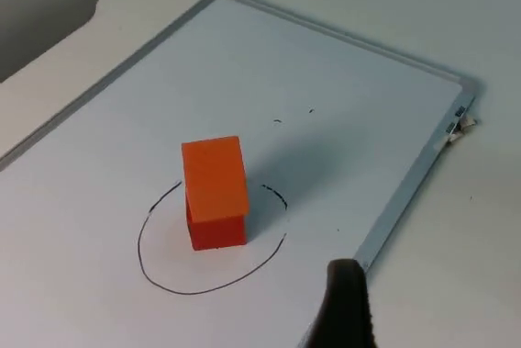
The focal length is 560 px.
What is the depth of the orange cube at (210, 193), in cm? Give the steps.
True span ≈ 4.8 cm
Edges: (186, 196), (246, 189)
Apparent span = √((246 - 186)² + (196 - 189)²) = 60 px
Distance = focal length × true span / apparent span = 560 × 4.8 / 60 = 44.8 cm
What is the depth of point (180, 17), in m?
0.776
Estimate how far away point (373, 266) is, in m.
0.519
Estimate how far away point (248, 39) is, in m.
0.742
